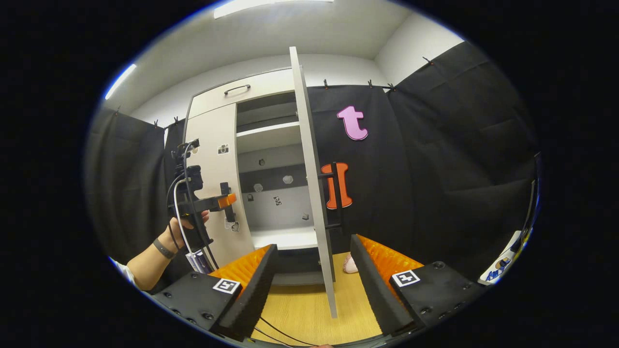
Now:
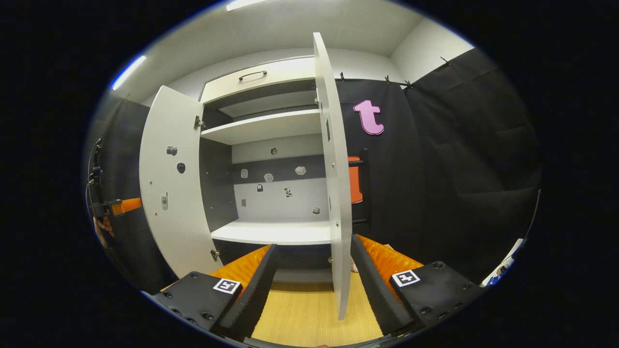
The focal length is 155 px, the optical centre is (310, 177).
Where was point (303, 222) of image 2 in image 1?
[293, 228]
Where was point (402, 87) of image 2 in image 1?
[385, 90]
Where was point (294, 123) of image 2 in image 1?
[278, 136]
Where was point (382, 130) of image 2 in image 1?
[366, 135]
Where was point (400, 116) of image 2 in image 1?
[384, 119]
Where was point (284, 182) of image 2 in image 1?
[273, 192]
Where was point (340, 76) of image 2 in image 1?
[324, 83]
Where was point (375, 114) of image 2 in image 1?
[358, 119]
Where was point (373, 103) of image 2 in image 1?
[356, 108]
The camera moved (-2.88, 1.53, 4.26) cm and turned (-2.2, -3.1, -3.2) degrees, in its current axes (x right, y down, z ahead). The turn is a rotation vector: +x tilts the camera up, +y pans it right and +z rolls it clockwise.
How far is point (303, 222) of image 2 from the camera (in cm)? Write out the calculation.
Match in image 1: (293, 228)
Lens distortion: too large to triangulate
Depth by eye ≈ 82.9 cm
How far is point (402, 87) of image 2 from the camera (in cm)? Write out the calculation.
Match in image 1: (385, 90)
Lens distortion: too large to triangulate
Depth by eye ≈ 108.2 cm
